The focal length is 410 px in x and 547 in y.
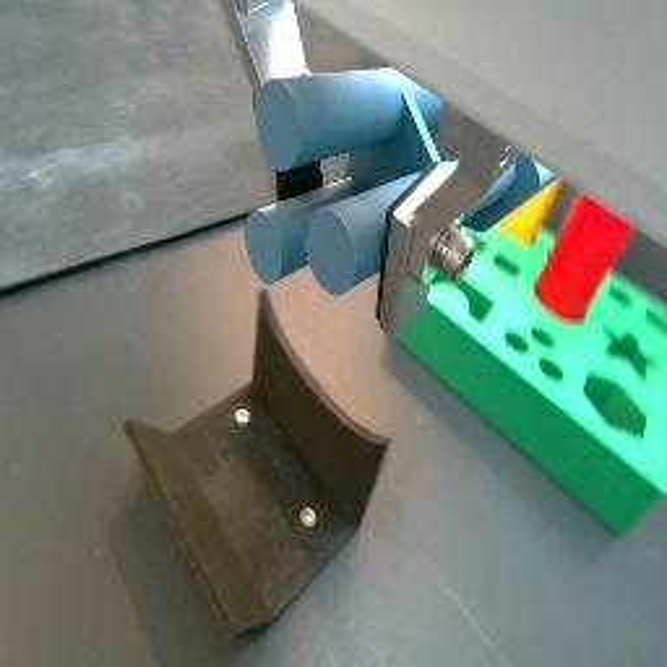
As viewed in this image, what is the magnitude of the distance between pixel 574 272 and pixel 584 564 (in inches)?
7.32

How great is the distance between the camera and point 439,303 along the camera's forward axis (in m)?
0.363

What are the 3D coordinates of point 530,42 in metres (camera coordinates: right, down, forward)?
(0.033, -0.035, 0.065)

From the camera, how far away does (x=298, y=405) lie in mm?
283

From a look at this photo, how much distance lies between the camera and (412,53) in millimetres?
79

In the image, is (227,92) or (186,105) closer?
(186,105)

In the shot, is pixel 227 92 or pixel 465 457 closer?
pixel 465 457

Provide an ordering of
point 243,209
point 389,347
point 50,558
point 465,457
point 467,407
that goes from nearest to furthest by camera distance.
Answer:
point 50,558 → point 465,457 → point 467,407 → point 389,347 → point 243,209

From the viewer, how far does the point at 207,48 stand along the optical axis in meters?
0.460

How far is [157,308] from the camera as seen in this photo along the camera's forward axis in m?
0.361

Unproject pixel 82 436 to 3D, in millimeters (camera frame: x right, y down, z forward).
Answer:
(-167, 53, 277)

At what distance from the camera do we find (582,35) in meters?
0.060

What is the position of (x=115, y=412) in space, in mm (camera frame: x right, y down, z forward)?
(-152, 43, 292)

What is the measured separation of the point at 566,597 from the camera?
278 millimetres

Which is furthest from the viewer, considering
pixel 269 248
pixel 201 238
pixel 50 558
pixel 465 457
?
pixel 201 238

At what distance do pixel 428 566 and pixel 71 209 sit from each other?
1.217 feet

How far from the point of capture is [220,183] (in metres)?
0.451

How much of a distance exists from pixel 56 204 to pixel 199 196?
5.20 inches

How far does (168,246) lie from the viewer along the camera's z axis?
0.415m

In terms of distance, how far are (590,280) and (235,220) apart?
14.28 inches

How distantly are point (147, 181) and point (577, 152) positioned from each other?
0.415 m

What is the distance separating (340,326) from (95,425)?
21.5 centimetres

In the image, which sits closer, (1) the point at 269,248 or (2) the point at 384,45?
(2) the point at 384,45
